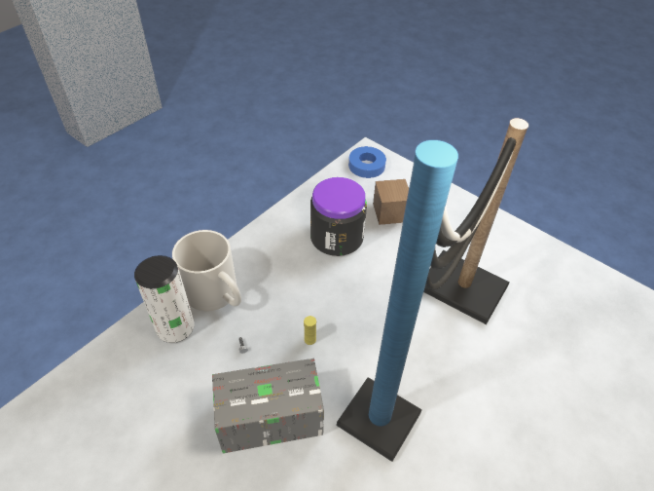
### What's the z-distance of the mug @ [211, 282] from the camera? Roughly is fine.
Maybe 0.76 m.

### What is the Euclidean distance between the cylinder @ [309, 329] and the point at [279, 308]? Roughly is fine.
roughly 0.09 m

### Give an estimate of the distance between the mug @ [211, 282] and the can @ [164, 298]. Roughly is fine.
Around 0.08 m, point to point.

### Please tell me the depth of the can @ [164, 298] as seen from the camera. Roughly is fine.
Looks like 0.69 m.

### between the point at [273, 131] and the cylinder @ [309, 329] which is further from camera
That would be the point at [273, 131].

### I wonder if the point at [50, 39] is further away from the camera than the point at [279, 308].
yes

